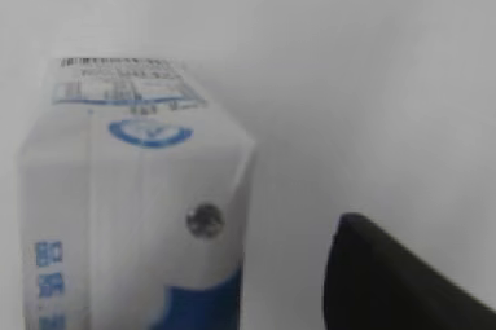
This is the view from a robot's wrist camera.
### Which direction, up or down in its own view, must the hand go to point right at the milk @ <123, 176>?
up

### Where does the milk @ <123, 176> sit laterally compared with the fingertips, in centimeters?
left by 0.6

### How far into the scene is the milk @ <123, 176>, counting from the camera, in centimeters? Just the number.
9.5

